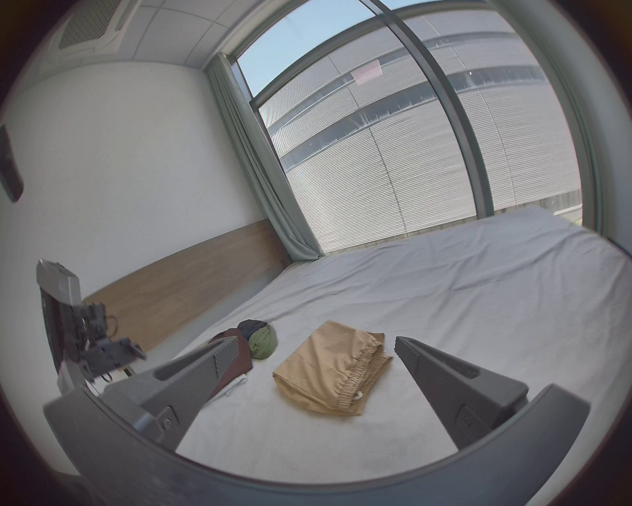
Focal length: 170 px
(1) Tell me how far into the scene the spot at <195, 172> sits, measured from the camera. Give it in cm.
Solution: The camera is 105.0 centimetres from the spot at <195, 172>.
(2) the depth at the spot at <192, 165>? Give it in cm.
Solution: 103.0 centimetres or so.
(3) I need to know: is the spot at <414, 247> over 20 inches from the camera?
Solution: yes
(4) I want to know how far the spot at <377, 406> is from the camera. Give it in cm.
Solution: Roughly 24.8 centimetres from the viewpoint.
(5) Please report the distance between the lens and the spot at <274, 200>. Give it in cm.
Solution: About 135.9 centimetres from the camera.
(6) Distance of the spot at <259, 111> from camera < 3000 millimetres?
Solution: yes
